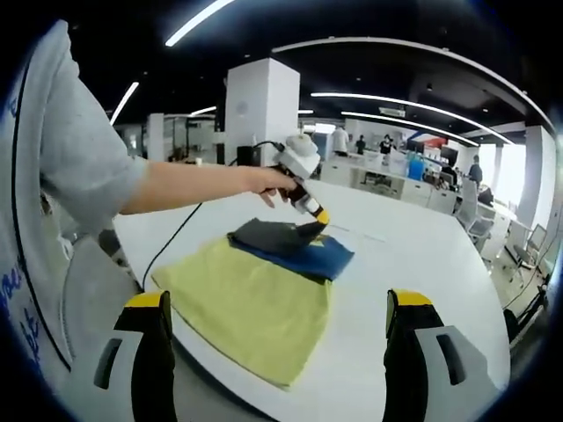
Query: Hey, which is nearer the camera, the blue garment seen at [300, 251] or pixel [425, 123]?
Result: The closer one is the blue garment seen at [300, 251].
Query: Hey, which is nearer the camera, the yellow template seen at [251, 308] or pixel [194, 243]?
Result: The closer one is the yellow template seen at [251, 308].
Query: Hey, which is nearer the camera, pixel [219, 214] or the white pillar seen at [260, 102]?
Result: The closer one is pixel [219, 214].
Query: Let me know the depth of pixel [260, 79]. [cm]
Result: Its depth is about 259.1 centimetres.
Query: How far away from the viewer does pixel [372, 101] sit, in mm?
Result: The depth is 4587 millimetres.
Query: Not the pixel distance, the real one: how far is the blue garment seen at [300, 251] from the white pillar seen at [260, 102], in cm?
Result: Estimated: 302.6 centimetres.
